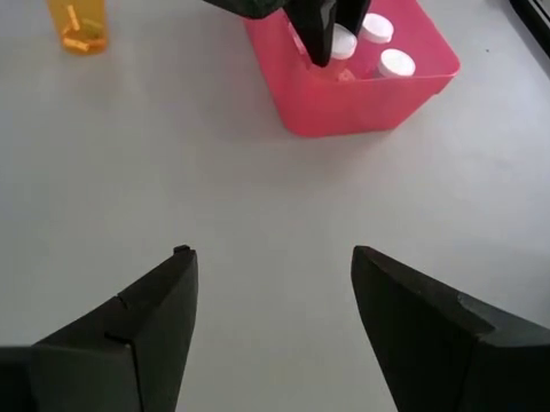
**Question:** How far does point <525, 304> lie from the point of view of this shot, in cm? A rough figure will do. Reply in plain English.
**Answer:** Point <525, 304> sits 27 cm from the camera.

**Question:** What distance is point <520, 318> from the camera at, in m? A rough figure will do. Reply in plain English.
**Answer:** The estimated depth of point <520, 318> from the camera is 0.07 m.

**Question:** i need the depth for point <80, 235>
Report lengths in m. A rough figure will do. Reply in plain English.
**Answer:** From where the picture was taken, point <80, 235> is about 0.22 m away.

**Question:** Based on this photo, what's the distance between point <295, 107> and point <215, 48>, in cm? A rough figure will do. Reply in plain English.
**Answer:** The actual distance between point <295, 107> and point <215, 48> is close to 11 cm.

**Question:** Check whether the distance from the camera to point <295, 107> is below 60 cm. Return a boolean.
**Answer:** True

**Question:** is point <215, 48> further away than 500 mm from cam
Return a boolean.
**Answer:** False

